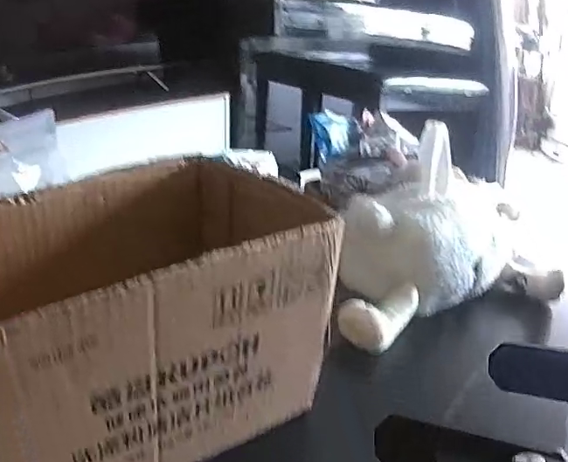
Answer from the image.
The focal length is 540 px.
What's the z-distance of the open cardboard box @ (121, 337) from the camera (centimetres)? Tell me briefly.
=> Looking through the camera, the open cardboard box @ (121, 337) is about 23.4 centimetres away.
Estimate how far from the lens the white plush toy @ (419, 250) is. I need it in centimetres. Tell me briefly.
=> From the viewpoint of this photo, the white plush toy @ (419, 250) is 48.5 centimetres away.
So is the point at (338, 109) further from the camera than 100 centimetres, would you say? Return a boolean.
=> true
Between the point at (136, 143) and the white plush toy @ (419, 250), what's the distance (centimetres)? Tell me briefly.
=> distance from the point at (136, 143) to the white plush toy @ (419, 250) is roughly 119.3 centimetres
